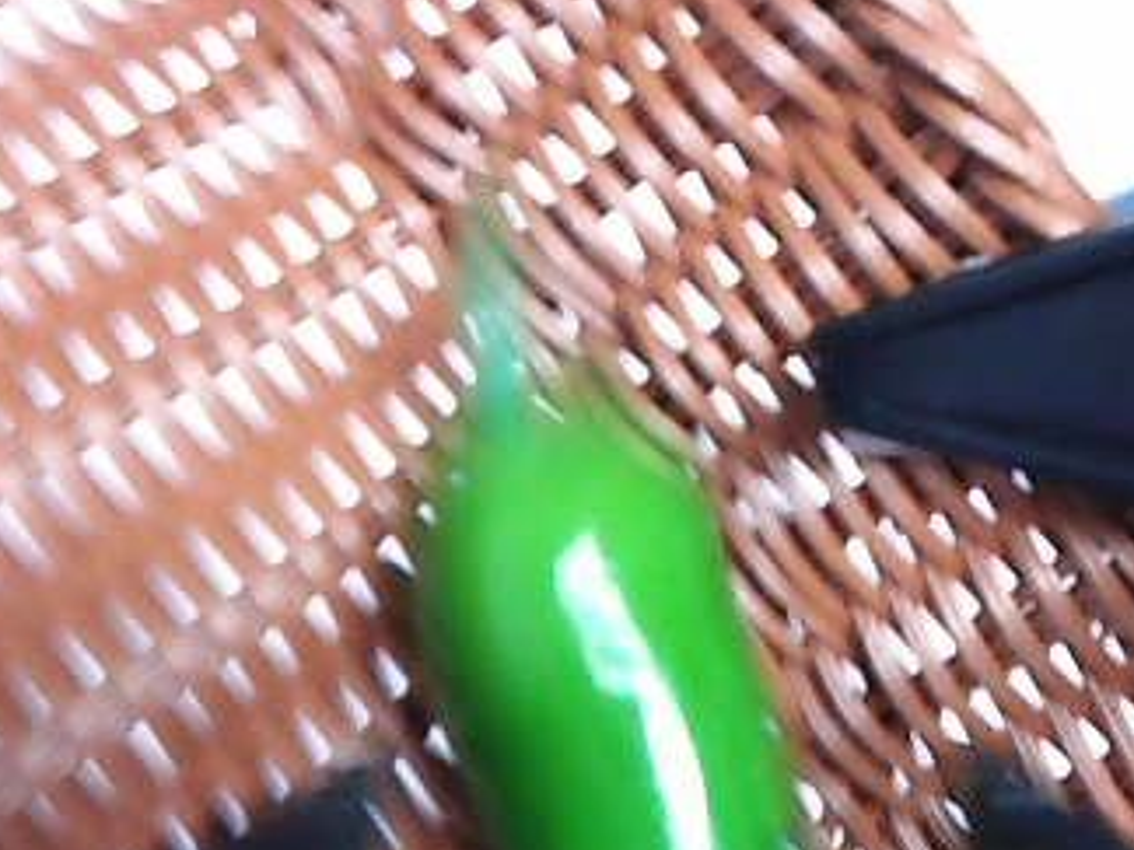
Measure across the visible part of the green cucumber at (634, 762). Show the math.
True size ≈ 2.9 cm
Endpoints: (478, 811), (779, 717)
Size in pixels = √((779 - 478)² + (811 - 717)²) = 315 px
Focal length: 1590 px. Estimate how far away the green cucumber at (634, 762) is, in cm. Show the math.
Depth = focal length × true size / size in pixels = 1590 × 2.9 / 315 = 14.6 cm
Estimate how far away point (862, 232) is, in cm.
17.6
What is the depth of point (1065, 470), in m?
0.147
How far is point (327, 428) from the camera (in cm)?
15.8
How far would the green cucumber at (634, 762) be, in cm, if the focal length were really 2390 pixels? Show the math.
Depth = focal length × true size / size in pixels = 2390 × 2.9 / 315 = 22.0 cm
